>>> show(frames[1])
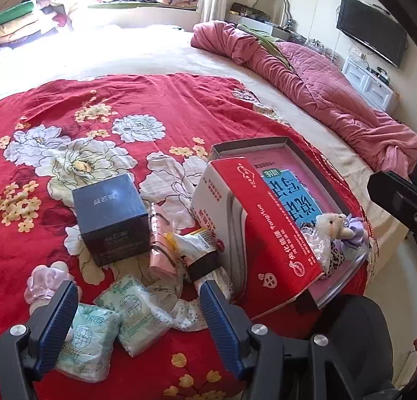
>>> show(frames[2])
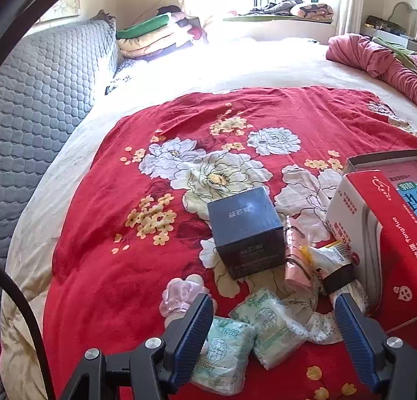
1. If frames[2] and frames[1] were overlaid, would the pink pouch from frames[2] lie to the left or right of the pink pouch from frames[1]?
right
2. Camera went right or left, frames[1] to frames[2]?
left
